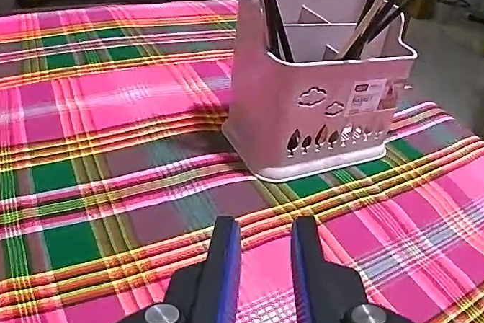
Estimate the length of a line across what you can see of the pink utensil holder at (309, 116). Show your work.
True size ≈ 15.4 cm
Opposite edges: (232, 76), (399, 95)
Size in pixels = √((399 − 232)² + (95 − 76)²) = 168 px
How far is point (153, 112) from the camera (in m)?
0.43
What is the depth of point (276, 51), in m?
0.34
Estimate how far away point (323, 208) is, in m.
0.36
